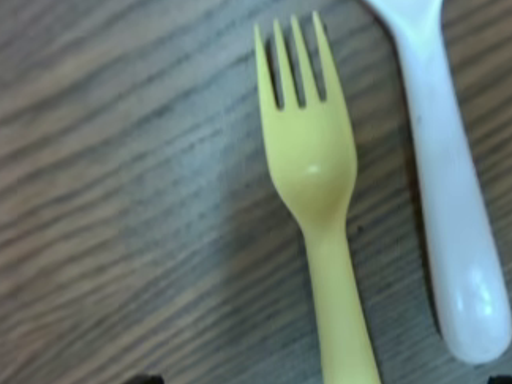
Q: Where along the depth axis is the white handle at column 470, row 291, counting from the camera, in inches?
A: 5.9 in.
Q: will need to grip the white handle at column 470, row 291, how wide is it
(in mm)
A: 17 mm.
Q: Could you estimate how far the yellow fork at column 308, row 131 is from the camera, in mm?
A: 148 mm.
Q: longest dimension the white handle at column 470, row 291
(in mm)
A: 101 mm.
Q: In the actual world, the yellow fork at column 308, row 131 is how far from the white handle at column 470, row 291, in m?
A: 0.066 m.
